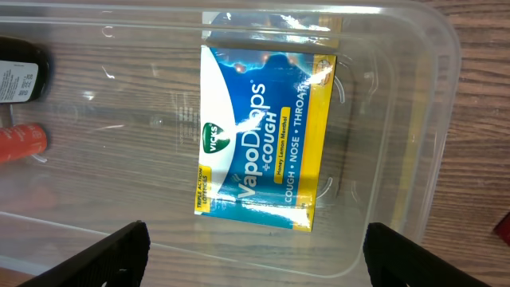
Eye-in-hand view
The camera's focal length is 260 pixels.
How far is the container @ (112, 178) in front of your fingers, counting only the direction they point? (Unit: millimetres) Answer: ~125 millimetres
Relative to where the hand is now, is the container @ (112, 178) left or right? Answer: Left
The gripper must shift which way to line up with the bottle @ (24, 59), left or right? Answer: Left
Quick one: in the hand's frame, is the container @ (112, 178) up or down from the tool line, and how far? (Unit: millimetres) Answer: Down 55 millimetres
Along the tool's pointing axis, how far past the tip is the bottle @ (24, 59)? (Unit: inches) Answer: ~5.1 inches
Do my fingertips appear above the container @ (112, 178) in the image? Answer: No
